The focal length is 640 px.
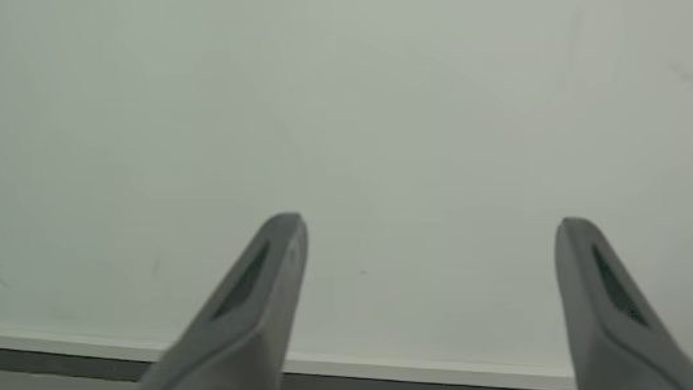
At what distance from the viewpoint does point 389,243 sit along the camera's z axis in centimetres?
74.1

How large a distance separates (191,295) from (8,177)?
0.276 metres

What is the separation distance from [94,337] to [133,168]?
0.287 metres

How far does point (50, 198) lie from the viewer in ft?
2.840

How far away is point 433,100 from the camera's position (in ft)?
2.150

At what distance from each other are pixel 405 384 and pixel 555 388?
0.621 feet

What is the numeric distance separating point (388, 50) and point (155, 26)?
0.260m

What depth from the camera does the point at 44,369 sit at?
3.242ft

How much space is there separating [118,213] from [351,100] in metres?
0.351

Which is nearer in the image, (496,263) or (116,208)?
(496,263)

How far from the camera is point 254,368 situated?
0.283ft

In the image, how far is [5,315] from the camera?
981mm

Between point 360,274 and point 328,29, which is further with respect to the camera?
point 360,274

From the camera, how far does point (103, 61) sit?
761 mm

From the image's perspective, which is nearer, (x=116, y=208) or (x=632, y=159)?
(x=632, y=159)

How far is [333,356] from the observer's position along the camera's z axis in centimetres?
83.4

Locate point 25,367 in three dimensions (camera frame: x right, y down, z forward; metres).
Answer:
(-0.466, 0.252, 0.995)

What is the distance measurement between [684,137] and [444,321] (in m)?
0.348

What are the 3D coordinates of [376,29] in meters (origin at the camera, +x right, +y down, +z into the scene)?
(0.030, -0.168, 0.646)

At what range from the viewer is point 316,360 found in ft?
2.743

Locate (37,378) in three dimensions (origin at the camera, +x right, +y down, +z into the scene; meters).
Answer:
(-0.450, 0.270, 0.995)
